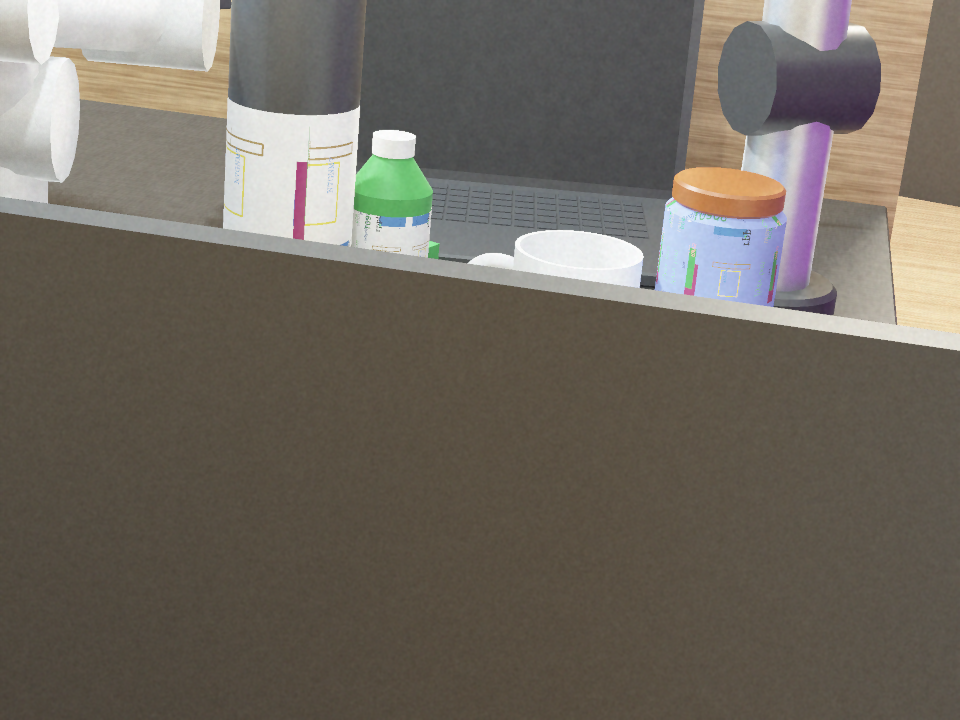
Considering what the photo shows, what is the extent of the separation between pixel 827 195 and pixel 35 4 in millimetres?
924

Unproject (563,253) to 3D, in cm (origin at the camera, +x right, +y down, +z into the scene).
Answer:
(5.7, -7.3, 119.2)

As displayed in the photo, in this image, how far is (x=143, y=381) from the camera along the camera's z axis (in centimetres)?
71.7

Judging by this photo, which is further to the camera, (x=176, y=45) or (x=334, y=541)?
(x=176, y=45)

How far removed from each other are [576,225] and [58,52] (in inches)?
25.17

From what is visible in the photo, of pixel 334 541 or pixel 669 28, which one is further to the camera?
pixel 669 28

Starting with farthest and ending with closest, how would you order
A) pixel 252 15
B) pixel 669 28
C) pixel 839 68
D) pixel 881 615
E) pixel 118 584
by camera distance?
pixel 669 28
pixel 839 68
pixel 252 15
pixel 118 584
pixel 881 615

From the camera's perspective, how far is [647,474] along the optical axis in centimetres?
68.8

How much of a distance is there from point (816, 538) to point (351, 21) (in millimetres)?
572

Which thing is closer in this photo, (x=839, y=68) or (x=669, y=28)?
(x=839, y=68)

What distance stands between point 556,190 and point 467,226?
157 millimetres

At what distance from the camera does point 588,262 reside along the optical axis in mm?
1193

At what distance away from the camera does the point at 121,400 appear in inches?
28.44

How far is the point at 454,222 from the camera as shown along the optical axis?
1439mm

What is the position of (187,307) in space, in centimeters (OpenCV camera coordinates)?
(-11.7, -2.1, 70.2)

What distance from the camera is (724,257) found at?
1.105 meters

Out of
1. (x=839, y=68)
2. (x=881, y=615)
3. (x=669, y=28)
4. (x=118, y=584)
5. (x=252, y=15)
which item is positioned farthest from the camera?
(x=669, y=28)

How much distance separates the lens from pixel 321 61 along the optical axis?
1.123 meters

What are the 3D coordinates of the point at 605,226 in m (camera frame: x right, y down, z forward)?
(0.105, -0.112, 1.463)

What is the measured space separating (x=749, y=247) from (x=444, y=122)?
1.670ft

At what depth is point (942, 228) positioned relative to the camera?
4.298m

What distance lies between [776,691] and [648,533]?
8.5 cm

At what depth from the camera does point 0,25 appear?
957 millimetres
